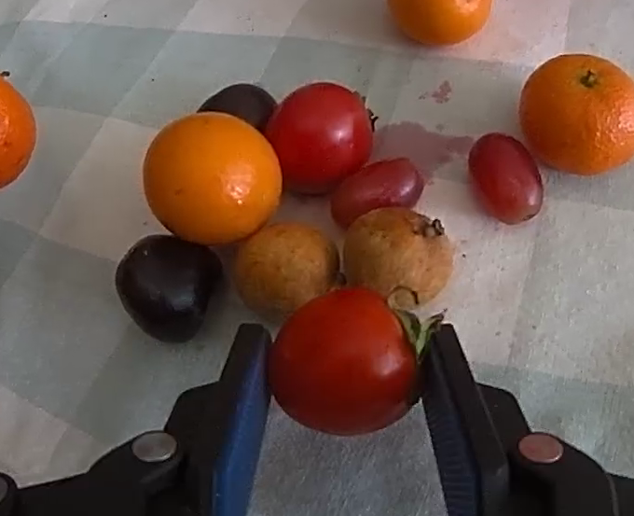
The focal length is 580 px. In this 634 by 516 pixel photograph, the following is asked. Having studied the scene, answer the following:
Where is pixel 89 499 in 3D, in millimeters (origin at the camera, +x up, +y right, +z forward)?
(-34, -32, 71)

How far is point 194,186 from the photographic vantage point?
139mm

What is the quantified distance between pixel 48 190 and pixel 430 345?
0.16 meters

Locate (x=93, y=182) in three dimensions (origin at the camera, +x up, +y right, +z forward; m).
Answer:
(0.026, -0.082, 0.196)

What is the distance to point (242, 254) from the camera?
0.15 m

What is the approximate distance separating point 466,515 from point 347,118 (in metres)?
0.11

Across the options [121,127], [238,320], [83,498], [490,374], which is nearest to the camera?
[83,498]

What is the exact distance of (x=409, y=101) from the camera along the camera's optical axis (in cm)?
18.5

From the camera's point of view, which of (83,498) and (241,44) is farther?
(241,44)

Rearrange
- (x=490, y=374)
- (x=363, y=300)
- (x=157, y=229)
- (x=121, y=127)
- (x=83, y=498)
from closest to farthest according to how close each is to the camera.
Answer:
(x=83, y=498) < (x=363, y=300) < (x=490, y=374) < (x=157, y=229) < (x=121, y=127)

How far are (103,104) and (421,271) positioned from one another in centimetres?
15.3

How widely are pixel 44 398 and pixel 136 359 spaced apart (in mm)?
33

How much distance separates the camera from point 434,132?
17.7 centimetres

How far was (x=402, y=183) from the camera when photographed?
0.508ft

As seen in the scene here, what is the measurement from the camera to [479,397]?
0.10 m

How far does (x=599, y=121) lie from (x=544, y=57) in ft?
0.19

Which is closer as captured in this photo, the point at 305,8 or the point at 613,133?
the point at 613,133

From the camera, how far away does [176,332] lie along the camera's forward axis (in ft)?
0.48

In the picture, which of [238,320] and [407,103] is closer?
[238,320]

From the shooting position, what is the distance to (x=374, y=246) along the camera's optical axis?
0.14 metres

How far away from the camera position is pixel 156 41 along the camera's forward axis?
0.755 feet

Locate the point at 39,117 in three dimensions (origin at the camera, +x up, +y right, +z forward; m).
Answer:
(0.058, -0.121, 0.222)

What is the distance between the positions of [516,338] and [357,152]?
0.222 ft
